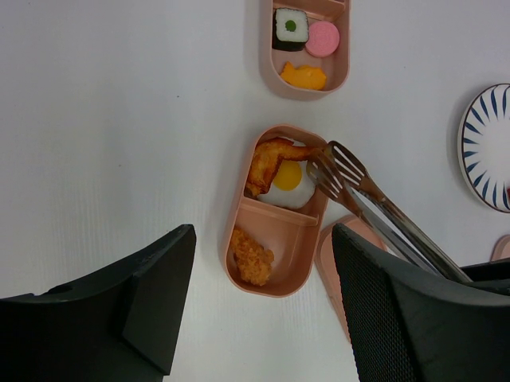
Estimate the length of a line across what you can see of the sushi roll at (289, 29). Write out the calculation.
True size ≈ 4.2 cm
Opposite edges: (272, 29), (307, 29)
Size in the image = 307 − 272 = 35 px
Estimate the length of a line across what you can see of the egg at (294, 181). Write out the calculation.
True size ≈ 5.8 cm
Opposite edges: (278, 205), (305, 167)
Size in the image = √((305 − 278)² + (205 − 167)²) = 47 px
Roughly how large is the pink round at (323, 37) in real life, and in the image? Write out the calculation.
True size ≈ 4.4 cm
Opposite edges: (319, 57), (327, 22)
Size in the image = √((327 − 319)² + (57 − 22)²) = 36 px
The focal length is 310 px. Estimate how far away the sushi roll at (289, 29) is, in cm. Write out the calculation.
Distance = focal length × true size / size in the image = 310 × 4.2 / 35 = 37.2 cm
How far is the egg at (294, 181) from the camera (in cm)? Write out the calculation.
Distance = focal length × true size / size in the image = 310 × 5.8 / 47 = 38.3 cm
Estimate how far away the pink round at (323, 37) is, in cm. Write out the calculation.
Distance = focal length × true size / size in the image = 310 × 4.4 / 36 = 37.9 cm
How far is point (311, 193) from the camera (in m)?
0.39
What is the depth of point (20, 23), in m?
0.31
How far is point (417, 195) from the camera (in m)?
0.45
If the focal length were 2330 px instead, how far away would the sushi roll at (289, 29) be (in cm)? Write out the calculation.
Distance = focal length × true size / size in the image = 2330 × 4.2 / 35 = 279.6 cm
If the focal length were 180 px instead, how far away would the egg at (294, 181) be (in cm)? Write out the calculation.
Distance = focal length × true size / size in the image = 180 × 5.8 / 47 = 22.2 cm
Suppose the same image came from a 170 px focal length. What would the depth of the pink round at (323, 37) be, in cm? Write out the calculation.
Distance = focal length × true size / size in the image = 170 × 4.4 / 36 = 20.8 cm
